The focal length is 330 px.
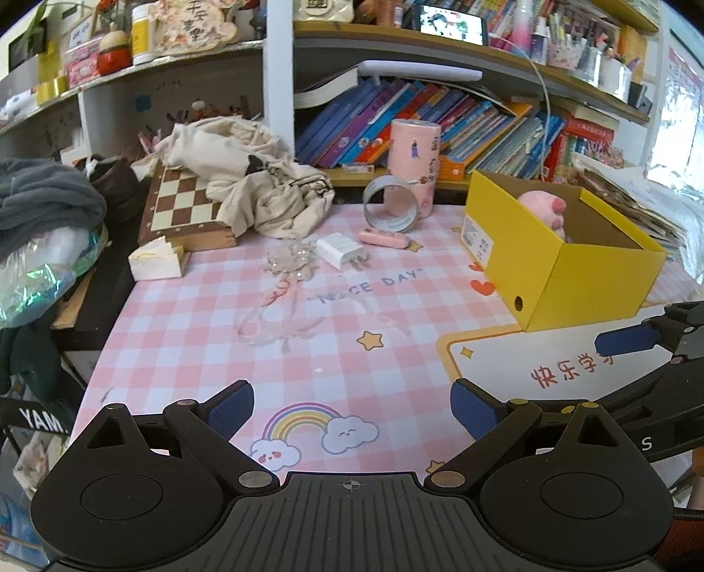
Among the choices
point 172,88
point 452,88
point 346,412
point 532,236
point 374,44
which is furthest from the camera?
point 172,88

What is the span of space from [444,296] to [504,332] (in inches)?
3.35

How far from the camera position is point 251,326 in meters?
0.330

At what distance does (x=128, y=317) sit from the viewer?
329 mm

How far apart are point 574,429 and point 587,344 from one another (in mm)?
340

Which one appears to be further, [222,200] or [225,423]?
[222,200]

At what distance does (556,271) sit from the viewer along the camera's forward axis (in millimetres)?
284

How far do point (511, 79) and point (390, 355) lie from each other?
77.6 centimetres

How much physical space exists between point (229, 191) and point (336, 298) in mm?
212

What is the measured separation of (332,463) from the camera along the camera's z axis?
0.224 metres

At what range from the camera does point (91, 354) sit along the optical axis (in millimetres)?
308

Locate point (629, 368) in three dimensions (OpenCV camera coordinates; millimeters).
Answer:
(340, 79, 293)

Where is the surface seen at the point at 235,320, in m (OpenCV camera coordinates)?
(-0.126, 0.019, 0.337)

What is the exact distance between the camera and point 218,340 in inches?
12.30

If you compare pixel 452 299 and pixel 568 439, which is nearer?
pixel 568 439

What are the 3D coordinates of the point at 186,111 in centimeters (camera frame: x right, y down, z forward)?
(-39.8, -45.8, 61.2)

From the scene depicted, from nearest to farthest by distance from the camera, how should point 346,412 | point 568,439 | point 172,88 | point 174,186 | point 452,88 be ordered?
point 568,439
point 346,412
point 174,186
point 452,88
point 172,88

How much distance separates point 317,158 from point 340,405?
0.504m

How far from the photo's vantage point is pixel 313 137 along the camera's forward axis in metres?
0.574

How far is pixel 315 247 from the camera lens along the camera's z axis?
0.456 metres

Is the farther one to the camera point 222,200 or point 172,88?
point 172,88

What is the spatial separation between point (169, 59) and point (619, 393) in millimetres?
701

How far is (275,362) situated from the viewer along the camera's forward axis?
0.972ft
